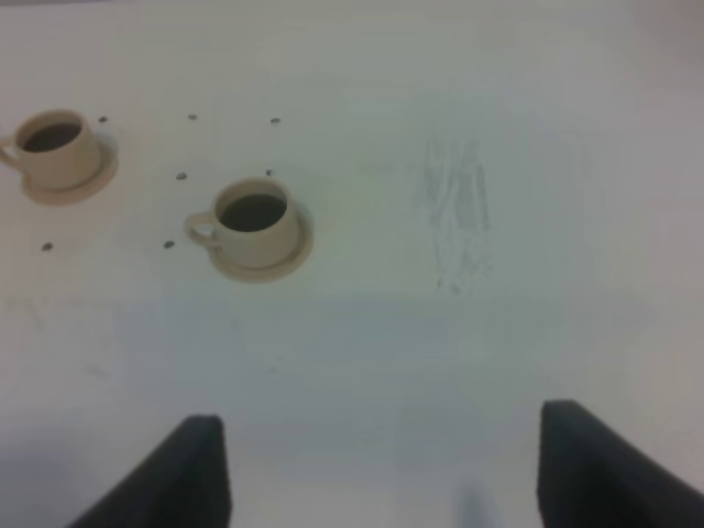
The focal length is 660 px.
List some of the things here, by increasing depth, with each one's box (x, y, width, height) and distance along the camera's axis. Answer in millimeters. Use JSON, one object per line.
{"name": "beige coffee cup", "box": [185, 178, 116, 93], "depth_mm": 436}
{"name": "beige saucer", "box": [209, 213, 105, 70], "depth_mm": 456}
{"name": "beige coffee cup", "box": [0, 110, 101, 80], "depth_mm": 487}
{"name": "beige saucer", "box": [22, 141, 96, 64], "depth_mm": 540}

